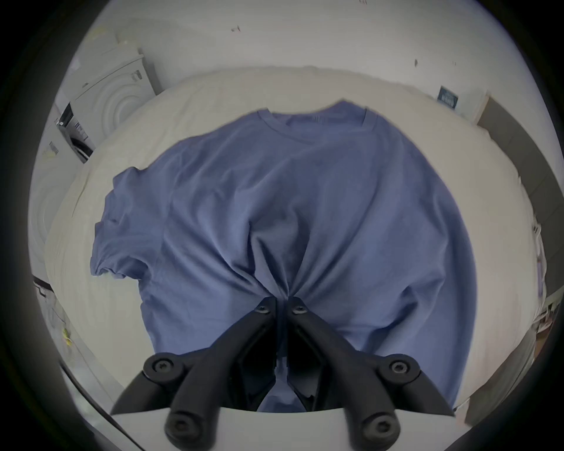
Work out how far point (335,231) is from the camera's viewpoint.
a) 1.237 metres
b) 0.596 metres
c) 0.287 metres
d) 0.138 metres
d) 0.138 metres

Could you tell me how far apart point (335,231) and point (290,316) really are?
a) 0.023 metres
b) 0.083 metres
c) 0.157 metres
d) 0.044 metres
b) 0.083 metres

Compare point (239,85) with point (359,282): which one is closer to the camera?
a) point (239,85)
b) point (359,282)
b) point (359,282)

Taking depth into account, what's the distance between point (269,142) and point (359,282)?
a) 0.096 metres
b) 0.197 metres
b) 0.197 metres

